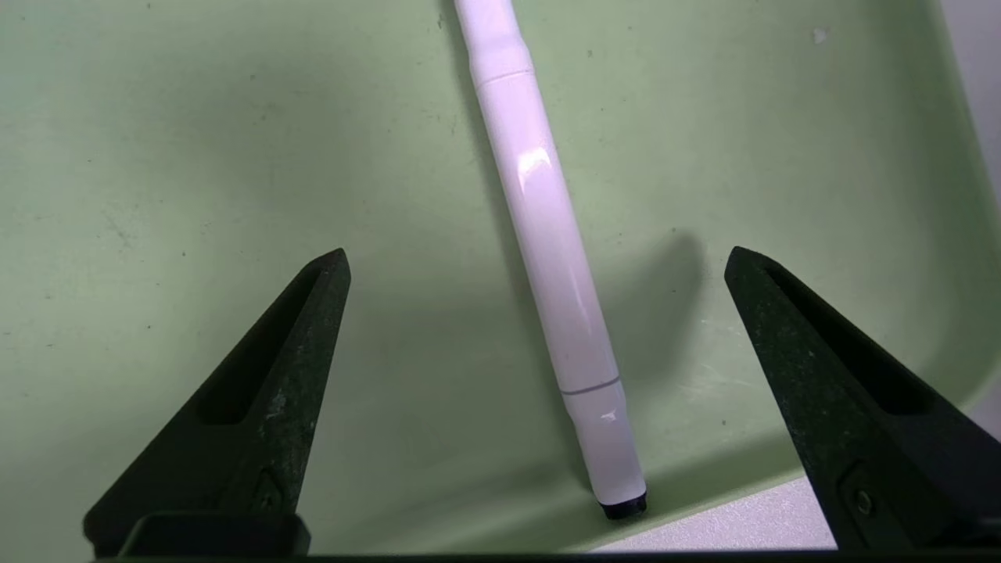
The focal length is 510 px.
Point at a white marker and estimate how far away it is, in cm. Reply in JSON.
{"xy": [548, 235], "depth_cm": 13.1}
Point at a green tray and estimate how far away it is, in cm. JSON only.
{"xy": [195, 156], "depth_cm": 14.2}
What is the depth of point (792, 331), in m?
0.09
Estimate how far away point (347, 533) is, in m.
0.15
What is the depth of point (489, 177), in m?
0.14
